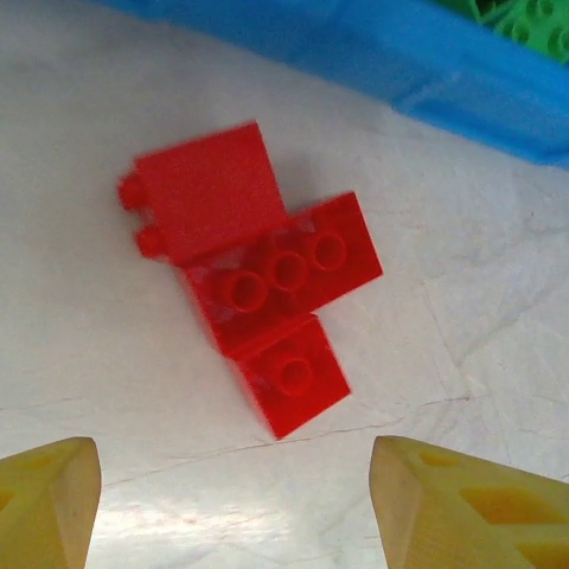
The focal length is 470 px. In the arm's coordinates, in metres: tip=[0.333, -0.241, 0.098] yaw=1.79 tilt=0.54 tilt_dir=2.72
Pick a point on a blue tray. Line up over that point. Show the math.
Blue tray: pixel (474, 71)
Going straight down, the gripper lands at: (160, 381)
Error right in the image ≈ 0.077 m
Error up in the image ≈ 0.093 m
Image right, in the arm's axes = (cos(yaw), sin(yaw)) = (cos(1.79), sin(1.79)) = (-0.217, 0.976)
Image up, in the arm's axes = (-sin(yaw), cos(yaw)) = (-0.976, -0.217)
Move = error right × image right + error up × image up = 0.077 × (-0.217, 0.976) + 0.093 × (-0.976, -0.217) = (-0.107, 0.055) m
Goal = tip + move = (0.333, -0.241) + (-0.107, 0.055) = (0.226, -0.186) m
Distance to move = √((-0.107)² + 0.055²) = 0.120 m
Lined up already (within 0.02 m)? 0.120 ≥ 0.02, so no
